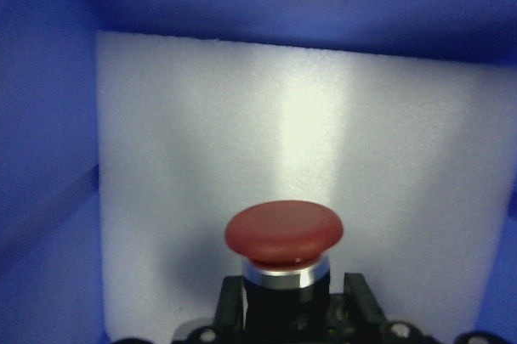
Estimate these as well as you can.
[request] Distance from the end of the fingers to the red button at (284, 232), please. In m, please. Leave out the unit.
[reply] 0.047
